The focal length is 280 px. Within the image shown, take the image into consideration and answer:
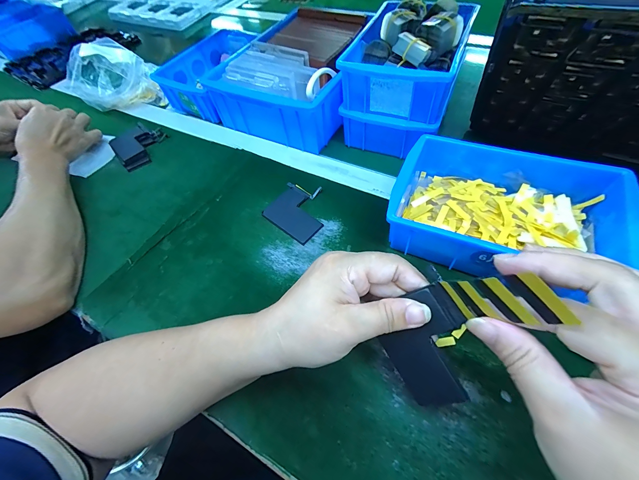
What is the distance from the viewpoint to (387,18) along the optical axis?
359 mm

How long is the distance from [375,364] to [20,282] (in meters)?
0.35

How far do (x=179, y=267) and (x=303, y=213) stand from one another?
0.16 metres

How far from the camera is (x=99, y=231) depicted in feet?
1.23

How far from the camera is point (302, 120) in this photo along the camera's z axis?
0.38 meters

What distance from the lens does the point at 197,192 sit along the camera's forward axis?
393 mm

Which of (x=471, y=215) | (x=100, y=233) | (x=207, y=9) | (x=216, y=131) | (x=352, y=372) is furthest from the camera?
(x=207, y=9)

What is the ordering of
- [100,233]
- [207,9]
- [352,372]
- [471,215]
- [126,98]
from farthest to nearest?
[207,9]
[126,98]
[100,233]
[471,215]
[352,372]

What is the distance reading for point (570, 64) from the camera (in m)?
0.24

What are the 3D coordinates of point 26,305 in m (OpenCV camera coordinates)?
(-0.284, 0.063, 0.269)

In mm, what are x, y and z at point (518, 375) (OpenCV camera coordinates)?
(93, 63, 129)

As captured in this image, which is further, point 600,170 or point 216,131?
point 216,131

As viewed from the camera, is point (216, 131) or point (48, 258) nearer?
point (48, 258)

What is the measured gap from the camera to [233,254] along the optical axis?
0.33 metres

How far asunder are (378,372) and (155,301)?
0.25m

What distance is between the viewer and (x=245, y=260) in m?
0.33

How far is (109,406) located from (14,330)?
181 mm

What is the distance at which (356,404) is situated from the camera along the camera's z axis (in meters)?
0.24

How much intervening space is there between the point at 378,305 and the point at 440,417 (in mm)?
131

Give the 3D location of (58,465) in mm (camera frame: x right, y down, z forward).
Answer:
(-180, 155, 191)

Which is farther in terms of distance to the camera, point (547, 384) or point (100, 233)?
point (100, 233)

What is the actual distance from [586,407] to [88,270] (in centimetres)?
44.9

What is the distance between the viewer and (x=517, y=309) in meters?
0.13
